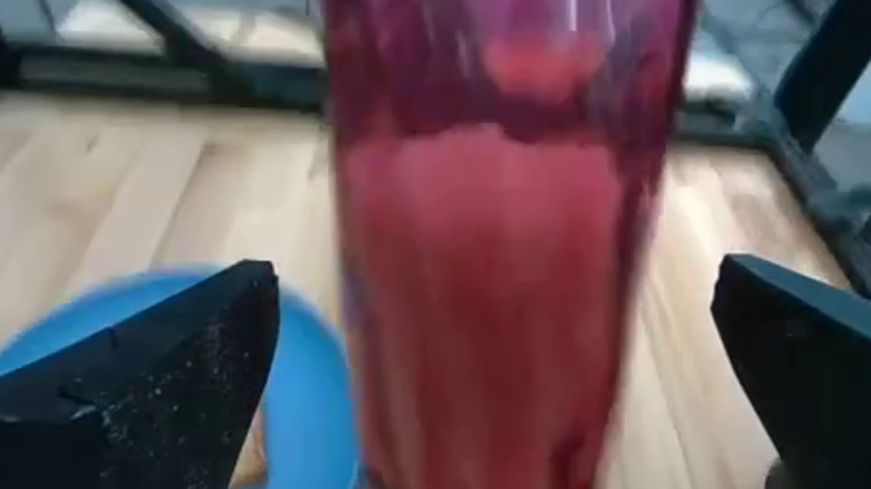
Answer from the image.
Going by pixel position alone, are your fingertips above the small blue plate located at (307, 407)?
Yes.
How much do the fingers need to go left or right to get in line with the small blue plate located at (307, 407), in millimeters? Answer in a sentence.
The lateral move that lines the hand up with the small blue plate located at (307, 407) is 86 millimeters to the left.
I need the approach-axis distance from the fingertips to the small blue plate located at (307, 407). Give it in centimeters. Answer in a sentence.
In the pointing direction, the distance still to close between the jaws and the small blue plate located at (307, 407) is 16.8 centimeters.
